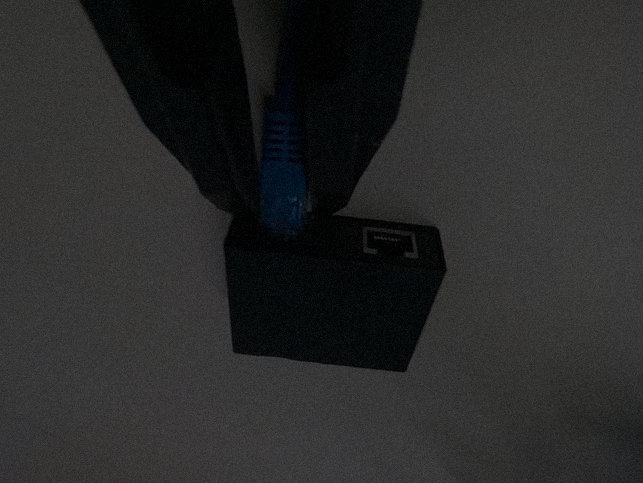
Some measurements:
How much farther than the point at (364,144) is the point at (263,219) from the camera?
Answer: around 2.6 centimeters
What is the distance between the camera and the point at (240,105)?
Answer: around 7.2 centimeters
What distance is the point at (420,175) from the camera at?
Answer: around 10.4 centimeters
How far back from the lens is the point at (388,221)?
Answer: around 11.2 centimeters
